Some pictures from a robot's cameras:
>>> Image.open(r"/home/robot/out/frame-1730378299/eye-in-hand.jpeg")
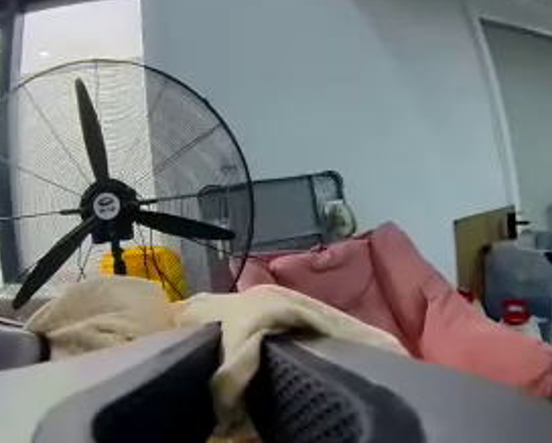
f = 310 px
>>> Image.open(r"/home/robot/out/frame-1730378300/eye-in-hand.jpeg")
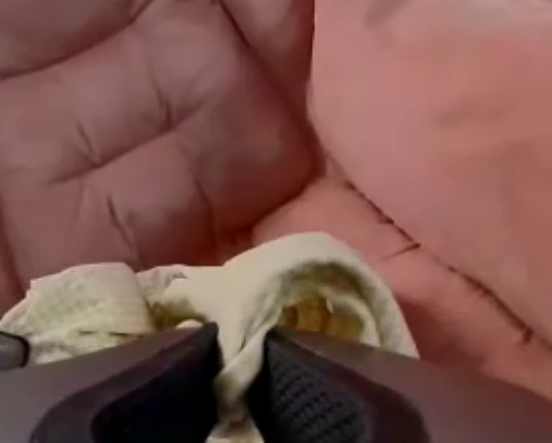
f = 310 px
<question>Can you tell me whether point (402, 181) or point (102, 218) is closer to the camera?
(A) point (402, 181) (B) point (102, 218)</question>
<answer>A</answer>
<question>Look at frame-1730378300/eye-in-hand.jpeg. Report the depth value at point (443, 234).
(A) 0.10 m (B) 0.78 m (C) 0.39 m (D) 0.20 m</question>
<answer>D</answer>
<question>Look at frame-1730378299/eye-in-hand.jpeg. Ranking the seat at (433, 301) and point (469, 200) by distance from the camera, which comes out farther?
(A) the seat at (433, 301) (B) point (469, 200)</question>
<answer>B</answer>
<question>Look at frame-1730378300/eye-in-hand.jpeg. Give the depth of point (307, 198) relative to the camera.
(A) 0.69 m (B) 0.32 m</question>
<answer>B</answer>
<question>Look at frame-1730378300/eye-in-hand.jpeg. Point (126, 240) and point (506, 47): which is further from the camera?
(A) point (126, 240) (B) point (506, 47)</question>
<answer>A</answer>
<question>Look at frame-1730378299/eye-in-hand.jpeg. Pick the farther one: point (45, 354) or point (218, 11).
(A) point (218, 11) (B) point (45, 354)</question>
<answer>A</answer>
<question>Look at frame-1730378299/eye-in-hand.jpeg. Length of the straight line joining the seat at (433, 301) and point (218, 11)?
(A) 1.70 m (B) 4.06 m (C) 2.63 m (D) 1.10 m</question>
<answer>A</answer>
